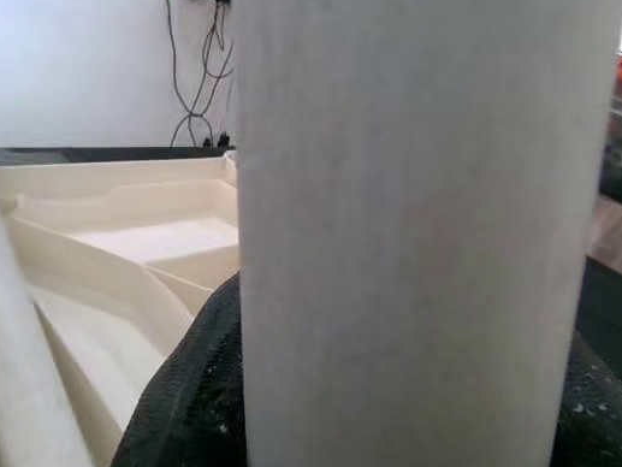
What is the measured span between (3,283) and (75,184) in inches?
6.51

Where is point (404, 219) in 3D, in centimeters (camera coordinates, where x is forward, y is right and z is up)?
(5.1, 1.0, 0.1)

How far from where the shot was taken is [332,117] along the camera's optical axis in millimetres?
50

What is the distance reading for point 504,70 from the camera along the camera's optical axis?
47 mm

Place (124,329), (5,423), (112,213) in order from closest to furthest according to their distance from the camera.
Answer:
(5,423) → (124,329) → (112,213)

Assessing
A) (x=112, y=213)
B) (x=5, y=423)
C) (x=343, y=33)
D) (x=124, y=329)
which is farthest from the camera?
(x=112, y=213)

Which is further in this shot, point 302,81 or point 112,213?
point 112,213

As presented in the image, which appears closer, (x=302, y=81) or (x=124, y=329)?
(x=302, y=81)

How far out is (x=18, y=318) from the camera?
0.739ft

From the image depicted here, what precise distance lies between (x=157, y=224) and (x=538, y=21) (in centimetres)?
38.5

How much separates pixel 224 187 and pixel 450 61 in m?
0.435

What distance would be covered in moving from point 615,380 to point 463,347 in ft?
0.090

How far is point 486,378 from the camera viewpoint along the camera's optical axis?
0.184ft

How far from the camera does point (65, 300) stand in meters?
0.284

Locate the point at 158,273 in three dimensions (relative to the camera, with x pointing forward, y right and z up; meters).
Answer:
(0.294, -0.090, -0.024)

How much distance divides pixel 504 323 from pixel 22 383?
0.659 feet

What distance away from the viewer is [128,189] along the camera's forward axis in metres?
0.412

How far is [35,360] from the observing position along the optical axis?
0.691ft

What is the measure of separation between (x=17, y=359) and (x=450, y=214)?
0.211m

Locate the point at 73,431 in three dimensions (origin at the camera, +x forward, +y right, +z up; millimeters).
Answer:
(193, -91, -76)

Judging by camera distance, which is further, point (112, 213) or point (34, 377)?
point (112, 213)

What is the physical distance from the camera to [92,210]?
1.243ft

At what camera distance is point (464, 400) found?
5.6 centimetres
